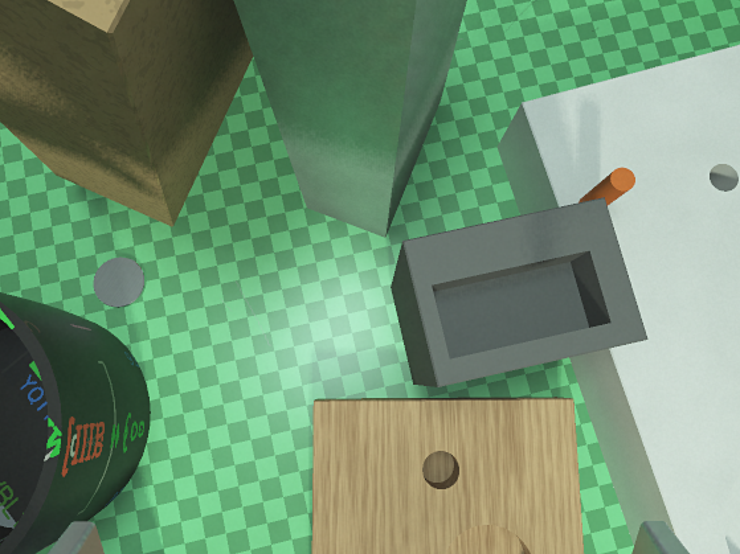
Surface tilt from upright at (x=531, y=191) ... 0°
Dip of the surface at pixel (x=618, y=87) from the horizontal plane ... 0°
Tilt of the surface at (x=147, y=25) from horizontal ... 70°
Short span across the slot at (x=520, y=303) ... 2.2 centimeters
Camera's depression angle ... 78°
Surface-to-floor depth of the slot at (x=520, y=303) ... 1.4 centimeters
